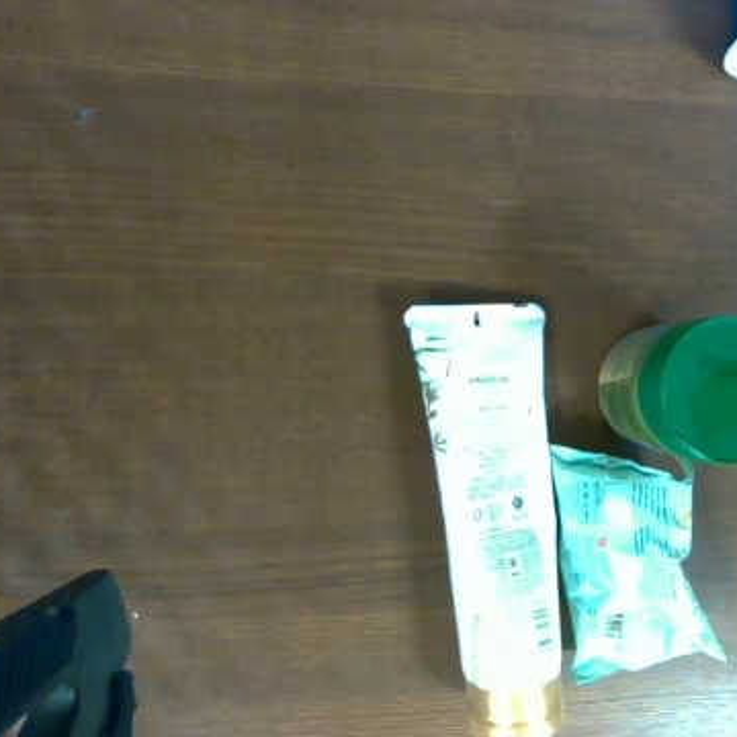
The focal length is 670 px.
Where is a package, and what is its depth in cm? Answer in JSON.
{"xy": [623, 502], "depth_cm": 33.3}
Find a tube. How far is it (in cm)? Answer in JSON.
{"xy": [478, 340], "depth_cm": 34.1}
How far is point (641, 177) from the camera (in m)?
0.376
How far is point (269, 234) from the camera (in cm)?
34.7
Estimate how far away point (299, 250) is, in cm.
34.9
